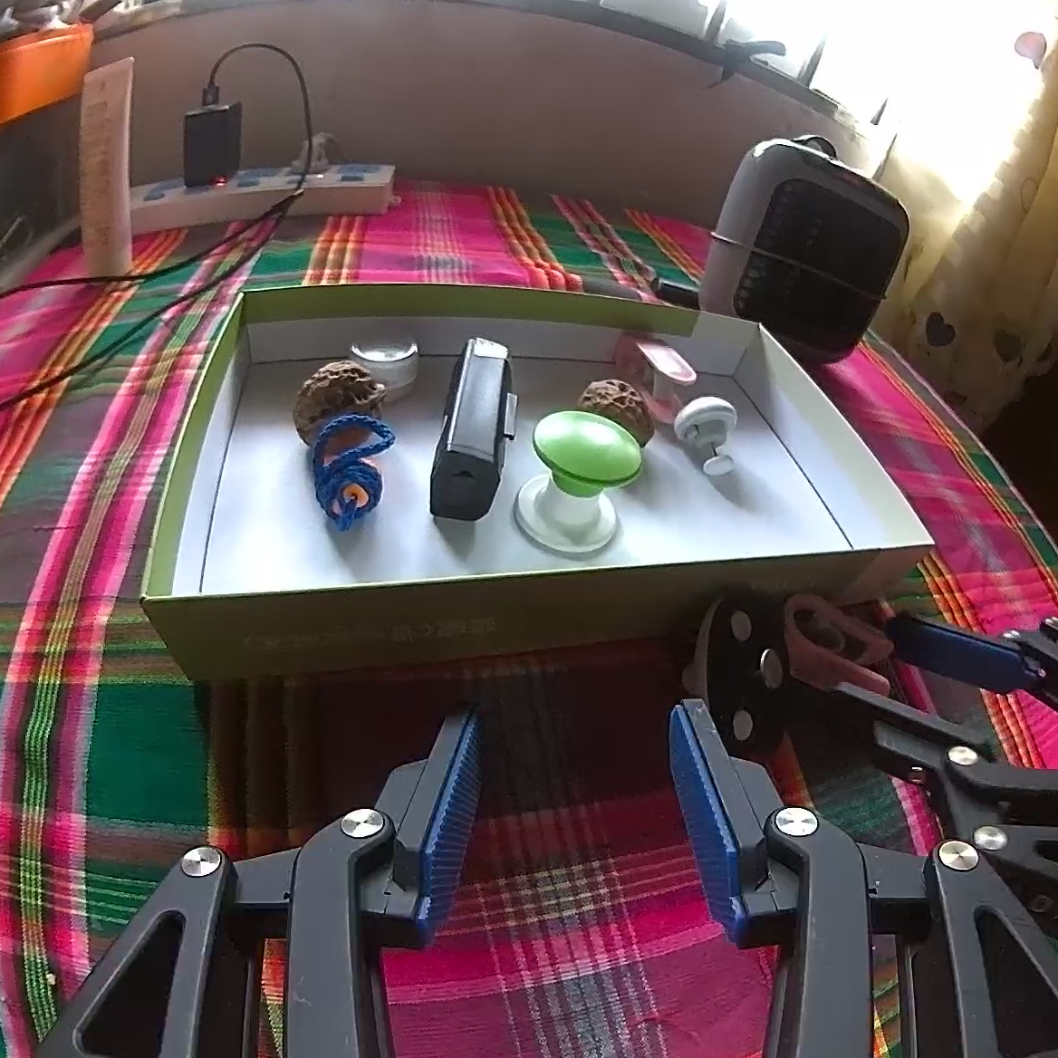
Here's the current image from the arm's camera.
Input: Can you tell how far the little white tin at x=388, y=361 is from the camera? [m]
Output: 0.185 meters from the camera.
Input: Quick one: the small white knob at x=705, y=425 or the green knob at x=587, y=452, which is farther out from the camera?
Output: The small white knob is more distant.
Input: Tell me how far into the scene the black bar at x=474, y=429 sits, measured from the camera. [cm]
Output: 15.8 centimeters.
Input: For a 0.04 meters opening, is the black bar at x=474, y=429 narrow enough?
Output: Yep.
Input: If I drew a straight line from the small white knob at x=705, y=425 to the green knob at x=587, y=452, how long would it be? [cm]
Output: Around 7.8 centimeters, point to point.
